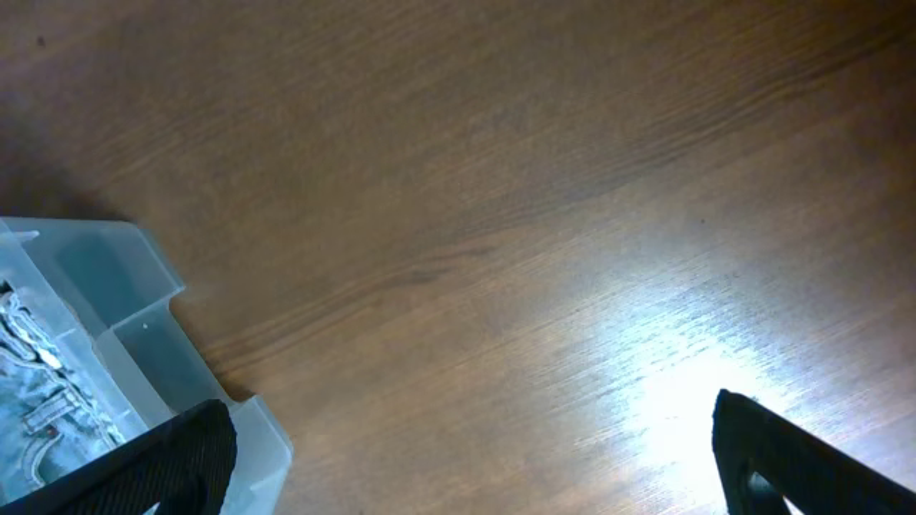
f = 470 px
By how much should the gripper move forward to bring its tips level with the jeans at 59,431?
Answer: 13.7 centimeters
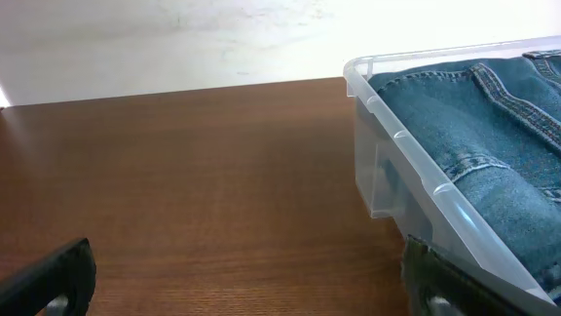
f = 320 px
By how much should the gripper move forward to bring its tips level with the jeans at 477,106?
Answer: 16.1 centimeters
